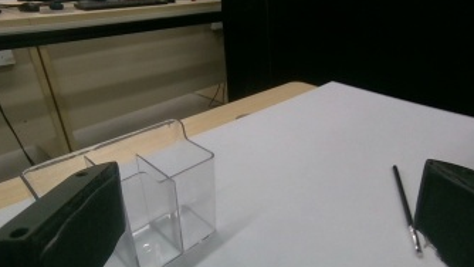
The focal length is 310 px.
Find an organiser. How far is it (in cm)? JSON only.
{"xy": [186, 225], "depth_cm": 26.2}
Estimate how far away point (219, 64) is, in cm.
195.2
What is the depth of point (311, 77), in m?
1.39
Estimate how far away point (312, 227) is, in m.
0.30
